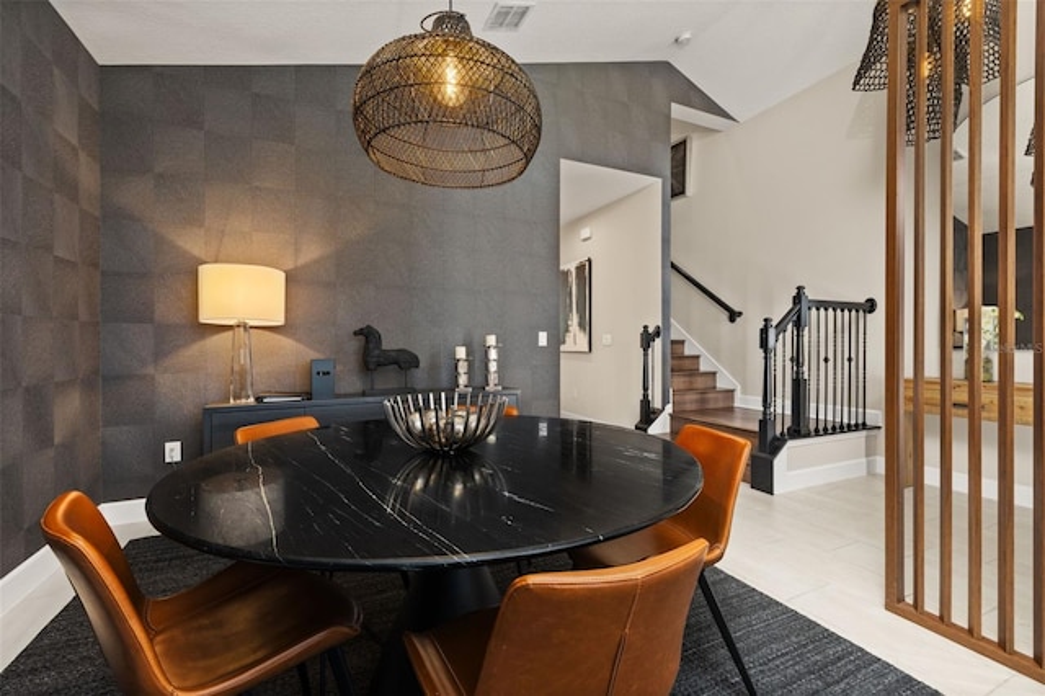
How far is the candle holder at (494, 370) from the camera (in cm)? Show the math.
Opposite edges: (490, 343), (493, 391)
True span ≈ 34.9 cm
Span in pixels = √((493 - 490)² + (391 - 343)²) = 48 px
Focal length ≈ 500 px
Distance from the camera = focal length × true span / span in pixels = 500 × 34.9 / 48 = 363.5 cm
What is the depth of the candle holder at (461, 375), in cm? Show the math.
Opposite edges: (461, 358), (463, 392)
True span ≈ 23.8 cm
Span in pixels = √((463 - 461)² + (392 - 358)²) = 34 px
Distance from the camera = focal length × true span / span in pixels = 500 × 23.8 / 34 = 350.0 cm
